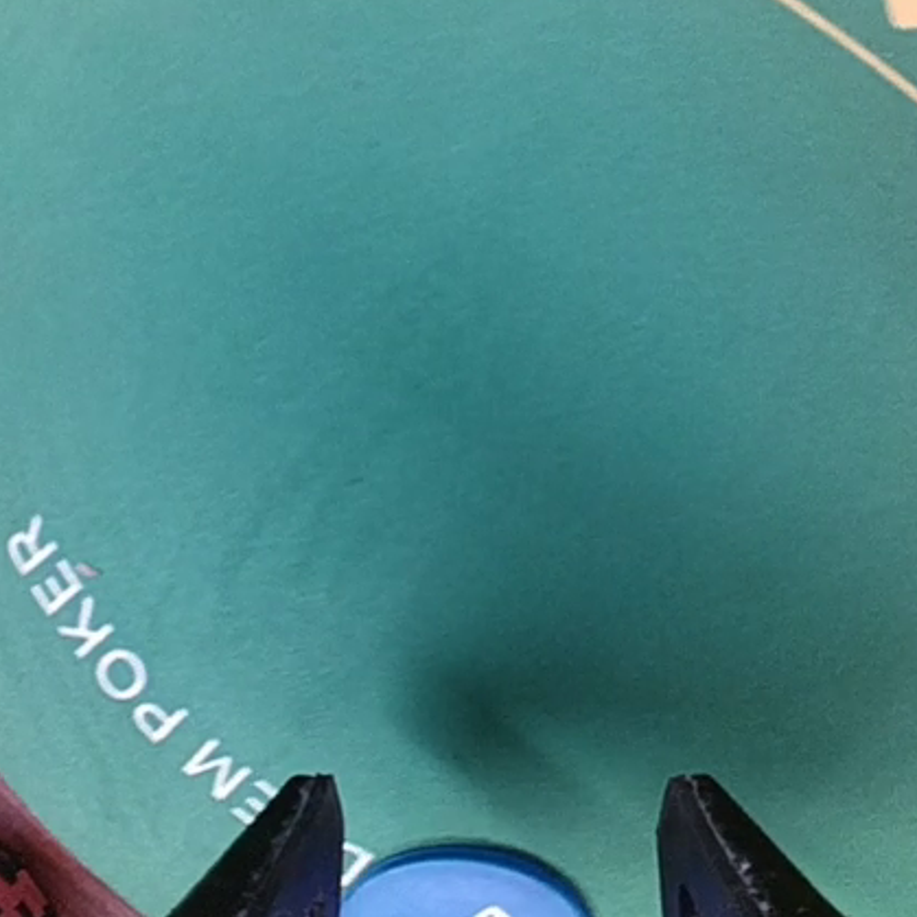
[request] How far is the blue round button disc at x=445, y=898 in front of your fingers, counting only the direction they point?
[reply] About 0.008 meters.
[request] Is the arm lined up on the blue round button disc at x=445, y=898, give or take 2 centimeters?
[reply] No.
